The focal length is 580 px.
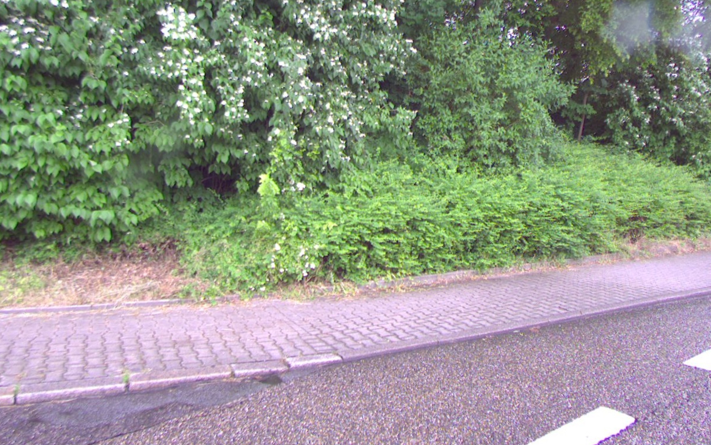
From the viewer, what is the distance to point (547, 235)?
8828 mm

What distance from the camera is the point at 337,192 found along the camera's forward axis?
7.28 m

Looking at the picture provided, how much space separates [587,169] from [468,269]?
11.6 feet

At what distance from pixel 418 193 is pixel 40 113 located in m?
4.65

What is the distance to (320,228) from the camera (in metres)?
6.90

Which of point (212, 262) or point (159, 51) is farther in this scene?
point (212, 262)

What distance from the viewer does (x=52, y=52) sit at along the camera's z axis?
577 centimetres

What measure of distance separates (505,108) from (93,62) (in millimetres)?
6227

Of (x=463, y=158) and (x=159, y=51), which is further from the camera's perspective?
(x=463, y=158)

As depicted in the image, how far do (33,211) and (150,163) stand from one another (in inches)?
59.2

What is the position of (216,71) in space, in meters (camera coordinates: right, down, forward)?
(-1.62, -1.68, 6.63)

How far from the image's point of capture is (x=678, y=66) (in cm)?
1281

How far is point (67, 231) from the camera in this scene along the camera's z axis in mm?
6596

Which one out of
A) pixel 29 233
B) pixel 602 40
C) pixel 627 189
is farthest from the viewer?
pixel 602 40

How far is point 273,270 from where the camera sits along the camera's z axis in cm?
673

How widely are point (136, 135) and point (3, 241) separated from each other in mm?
1946

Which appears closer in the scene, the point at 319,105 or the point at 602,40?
the point at 319,105

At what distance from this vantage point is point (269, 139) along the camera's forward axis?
650cm

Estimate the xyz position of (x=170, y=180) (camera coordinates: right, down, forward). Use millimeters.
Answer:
(-2207, -482, 6878)

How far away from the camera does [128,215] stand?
20.9ft

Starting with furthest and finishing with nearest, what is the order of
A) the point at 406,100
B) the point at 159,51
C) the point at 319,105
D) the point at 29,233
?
the point at 406,100, the point at 319,105, the point at 29,233, the point at 159,51

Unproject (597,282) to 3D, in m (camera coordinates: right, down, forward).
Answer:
(3.21, 0.75, 7.97)

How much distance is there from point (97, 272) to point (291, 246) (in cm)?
217
